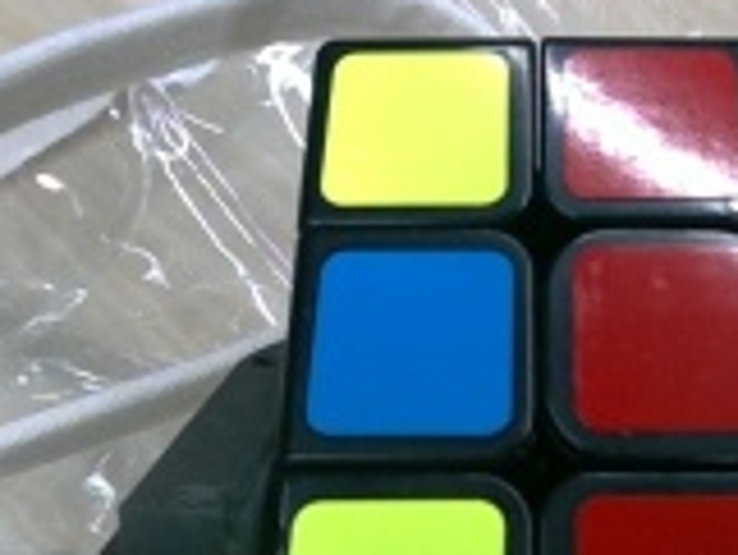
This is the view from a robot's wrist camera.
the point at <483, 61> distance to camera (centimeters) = 9
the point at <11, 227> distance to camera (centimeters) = 29
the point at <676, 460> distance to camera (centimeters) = 7
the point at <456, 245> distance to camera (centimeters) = 8
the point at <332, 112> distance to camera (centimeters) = 9
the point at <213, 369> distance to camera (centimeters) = 27
